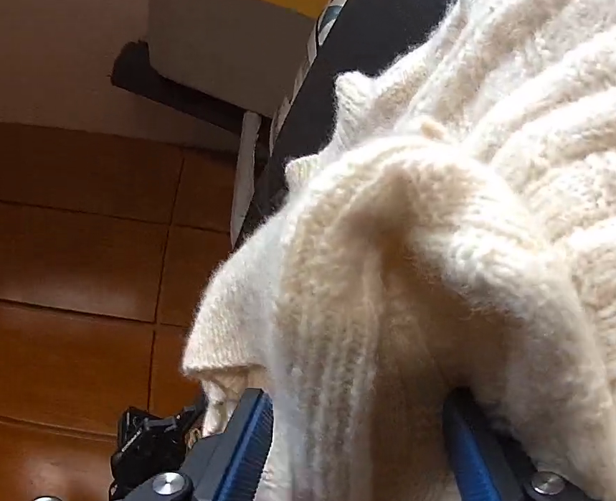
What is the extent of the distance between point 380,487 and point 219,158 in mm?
1762

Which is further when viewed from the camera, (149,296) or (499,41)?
(149,296)

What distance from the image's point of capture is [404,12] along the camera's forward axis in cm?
24.9

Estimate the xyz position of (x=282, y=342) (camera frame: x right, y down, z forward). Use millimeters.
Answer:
(-6, 20, 97)

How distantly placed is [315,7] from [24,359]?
131.1 cm

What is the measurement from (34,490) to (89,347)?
20.26 inches

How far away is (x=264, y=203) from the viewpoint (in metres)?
0.60

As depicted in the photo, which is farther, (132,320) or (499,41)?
(132,320)

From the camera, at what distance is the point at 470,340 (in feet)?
0.30

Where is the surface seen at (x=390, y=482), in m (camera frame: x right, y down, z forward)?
(0.020, 0.060, 0.102)

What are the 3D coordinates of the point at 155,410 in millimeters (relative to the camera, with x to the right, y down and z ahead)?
(-493, 495, 1281)

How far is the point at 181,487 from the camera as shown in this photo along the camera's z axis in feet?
0.24

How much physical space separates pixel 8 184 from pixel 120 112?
517mm

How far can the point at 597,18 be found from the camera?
75mm

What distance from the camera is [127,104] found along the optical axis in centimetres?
148.9

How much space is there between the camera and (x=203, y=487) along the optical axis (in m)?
0.07

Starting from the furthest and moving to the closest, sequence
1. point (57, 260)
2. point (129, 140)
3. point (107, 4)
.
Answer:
1. point (129, 140)
2. point (57, 260)
3. point (107, 4)

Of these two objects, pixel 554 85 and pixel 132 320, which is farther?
pixel 132 320

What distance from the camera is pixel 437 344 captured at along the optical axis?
0.315ft

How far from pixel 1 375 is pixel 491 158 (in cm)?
152.6

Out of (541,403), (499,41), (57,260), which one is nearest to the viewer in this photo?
(541,403)

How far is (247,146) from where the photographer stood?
117.6cm

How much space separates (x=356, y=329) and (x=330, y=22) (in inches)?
31.83
